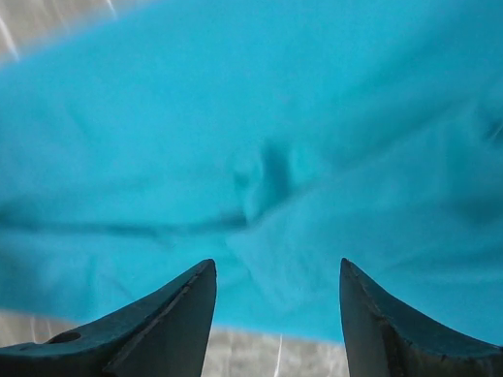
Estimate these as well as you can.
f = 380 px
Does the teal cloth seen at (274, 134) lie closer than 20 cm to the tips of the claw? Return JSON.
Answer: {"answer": true}
